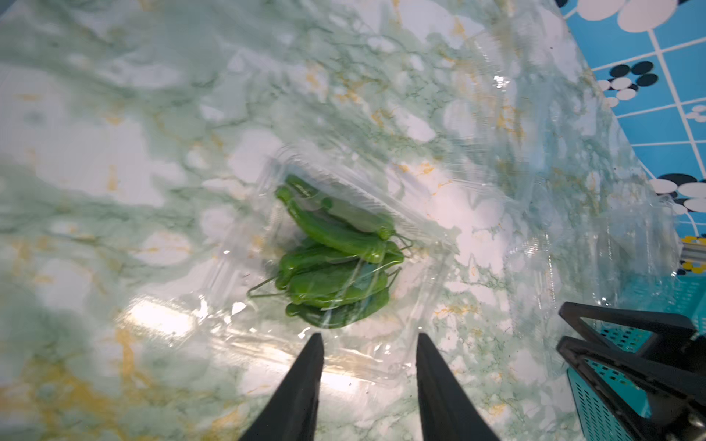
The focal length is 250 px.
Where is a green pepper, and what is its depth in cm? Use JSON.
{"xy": [329, 233], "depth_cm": 21.4}
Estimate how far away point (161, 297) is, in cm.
19.3
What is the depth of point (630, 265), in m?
0.52
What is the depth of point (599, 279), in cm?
46.7
